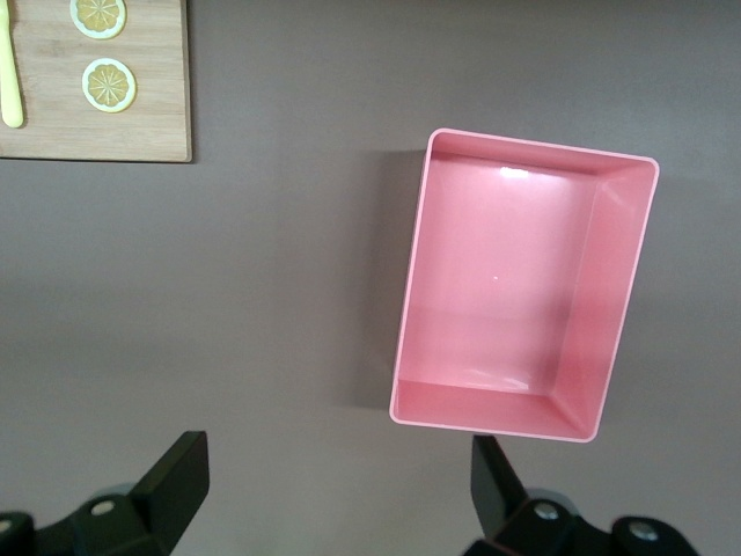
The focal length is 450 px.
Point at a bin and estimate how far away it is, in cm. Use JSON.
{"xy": [514, 294], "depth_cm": 58.2}
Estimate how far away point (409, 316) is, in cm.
58.4
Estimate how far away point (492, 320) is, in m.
0.587
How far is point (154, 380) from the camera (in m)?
0.593
